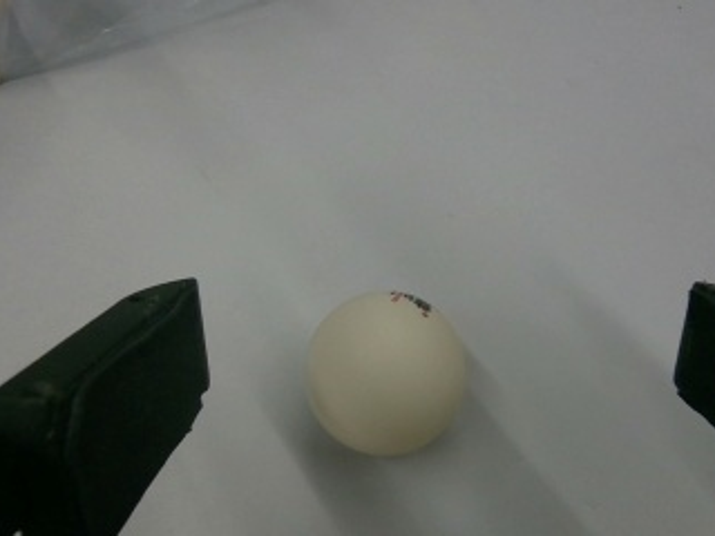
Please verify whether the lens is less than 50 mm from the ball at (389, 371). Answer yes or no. no
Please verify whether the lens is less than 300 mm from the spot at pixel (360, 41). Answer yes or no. yes
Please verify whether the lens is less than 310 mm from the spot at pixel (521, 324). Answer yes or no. yes
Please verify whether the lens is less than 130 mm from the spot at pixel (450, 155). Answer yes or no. no
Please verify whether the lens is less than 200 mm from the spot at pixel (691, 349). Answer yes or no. yes
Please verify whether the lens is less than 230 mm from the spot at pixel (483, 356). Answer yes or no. yes
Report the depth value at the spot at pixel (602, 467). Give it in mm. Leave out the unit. 124
